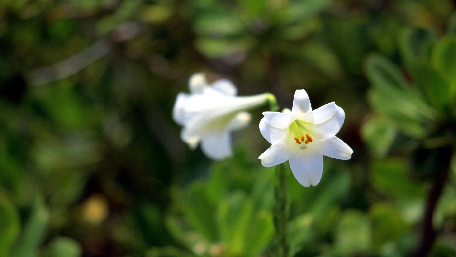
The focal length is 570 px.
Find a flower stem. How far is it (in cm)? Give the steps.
Pixel: (282, 212)
Edges: (281, 165), (283, 256)
Size in the image = sqrt((283 - 281)**2 + (256 - 165)**2) = 91 px
Actual size ~ 12.0 cm
Distance from the camera = focal length * actual size / size in the image = 570 * 12.0 / 91 = 75.2 cm
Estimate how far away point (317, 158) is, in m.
0.785
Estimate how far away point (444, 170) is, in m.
1.023
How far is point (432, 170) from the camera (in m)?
1.019
